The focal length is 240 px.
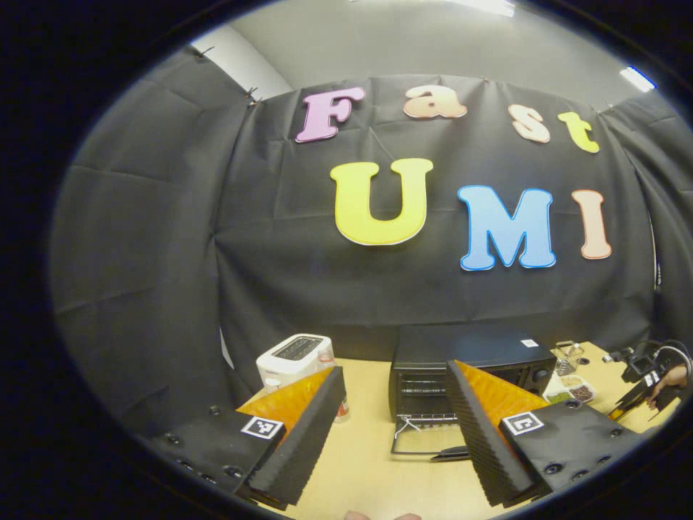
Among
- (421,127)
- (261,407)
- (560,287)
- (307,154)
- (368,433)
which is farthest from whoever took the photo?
(307,154)

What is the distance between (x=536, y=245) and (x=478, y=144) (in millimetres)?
477

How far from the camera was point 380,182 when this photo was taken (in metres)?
0.773

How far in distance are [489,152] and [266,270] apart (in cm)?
98.1

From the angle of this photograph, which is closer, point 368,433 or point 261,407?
point 261,407

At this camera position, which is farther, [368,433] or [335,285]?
[335,285]

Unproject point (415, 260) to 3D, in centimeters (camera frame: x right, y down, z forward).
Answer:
(22.1, 0.1, 71.9)

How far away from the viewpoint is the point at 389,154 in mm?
762

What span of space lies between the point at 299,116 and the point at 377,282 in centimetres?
92.0

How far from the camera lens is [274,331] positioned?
880 mm

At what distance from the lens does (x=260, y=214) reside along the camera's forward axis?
2.818 ft

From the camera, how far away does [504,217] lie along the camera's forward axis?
2.063 feet

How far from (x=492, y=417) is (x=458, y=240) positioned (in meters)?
0.701

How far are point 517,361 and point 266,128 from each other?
132.3cm

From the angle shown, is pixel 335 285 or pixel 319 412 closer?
pixel 319 412

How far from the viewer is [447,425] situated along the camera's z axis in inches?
14.19

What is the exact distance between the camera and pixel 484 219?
0.651m

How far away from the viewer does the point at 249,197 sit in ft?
2.856

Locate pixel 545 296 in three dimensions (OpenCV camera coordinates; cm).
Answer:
(68.1, 14.5, 57.3)

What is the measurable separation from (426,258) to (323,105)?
0.918 m

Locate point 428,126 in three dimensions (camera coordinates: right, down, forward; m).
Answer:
(0.286, -0.590, 0.712)

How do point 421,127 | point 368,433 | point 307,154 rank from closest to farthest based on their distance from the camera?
point 368,433 → point 421,127 → point 307,154

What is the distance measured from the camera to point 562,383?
32.6cm
